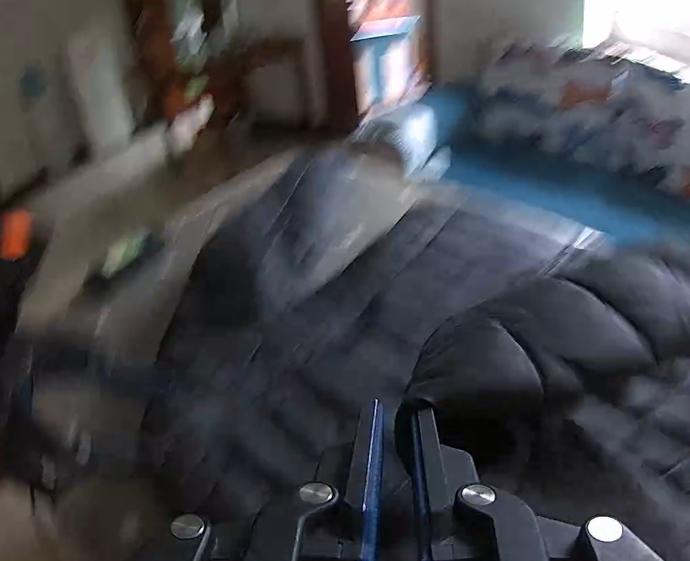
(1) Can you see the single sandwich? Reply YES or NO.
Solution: NO.
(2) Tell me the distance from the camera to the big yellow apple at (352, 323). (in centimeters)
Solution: I don't see the big yellow apple anywhere in the frame.
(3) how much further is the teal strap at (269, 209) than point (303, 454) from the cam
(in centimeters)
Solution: I can't answer that: there isn't a teal strap in the photo.
(4) What's the spatial distance between point (586, 205) and the jacket at (269, 377)? (in centimeters)
Solution: Around 125.2 cm.
(5) So which is further, point (241, 336) or point (330, 261)?
Solution: Point (330, 261).
